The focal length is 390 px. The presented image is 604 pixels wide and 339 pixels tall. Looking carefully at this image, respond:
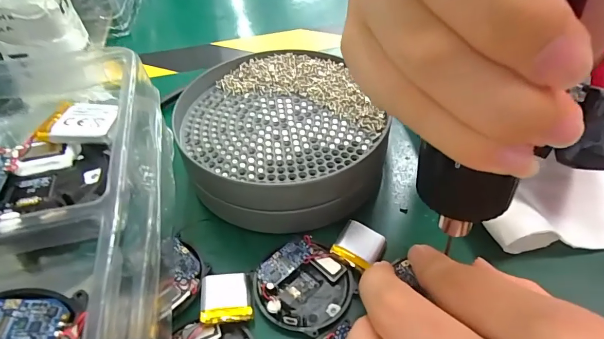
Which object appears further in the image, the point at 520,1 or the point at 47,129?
the point at 47,129

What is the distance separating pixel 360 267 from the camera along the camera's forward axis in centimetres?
17.7

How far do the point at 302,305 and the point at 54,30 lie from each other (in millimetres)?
244

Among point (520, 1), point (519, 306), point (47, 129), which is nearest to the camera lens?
point (520, 1)

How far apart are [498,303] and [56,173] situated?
5.53 inches

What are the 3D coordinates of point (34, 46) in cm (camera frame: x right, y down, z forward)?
(-18.0, -8.2, 26.0)

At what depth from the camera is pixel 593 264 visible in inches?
7.21

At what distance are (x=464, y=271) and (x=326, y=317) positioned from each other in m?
0.062

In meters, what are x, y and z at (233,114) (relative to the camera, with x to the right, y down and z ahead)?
(-0.039, -0.031, 0.221)

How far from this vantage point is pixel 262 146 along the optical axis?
7.96 inches

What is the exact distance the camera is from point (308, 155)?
0.643ft

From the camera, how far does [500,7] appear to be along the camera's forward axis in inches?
3.04

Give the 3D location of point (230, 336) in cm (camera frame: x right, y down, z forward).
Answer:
(-3.0, 6.9, 16.0)

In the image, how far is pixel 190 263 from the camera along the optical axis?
0.180 m

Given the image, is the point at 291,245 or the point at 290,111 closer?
the point at 291,245

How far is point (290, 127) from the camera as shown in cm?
21.1

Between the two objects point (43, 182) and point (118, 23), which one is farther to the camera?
point (118, 23)

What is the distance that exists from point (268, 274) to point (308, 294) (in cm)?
2.0

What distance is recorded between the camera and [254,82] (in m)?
0.237

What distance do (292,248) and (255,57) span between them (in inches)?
5.02

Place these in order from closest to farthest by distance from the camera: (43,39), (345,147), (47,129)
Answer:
(47,129)
(345,147)
(43,39)

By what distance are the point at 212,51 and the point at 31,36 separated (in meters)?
0.127

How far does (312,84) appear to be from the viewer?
231 millimetres
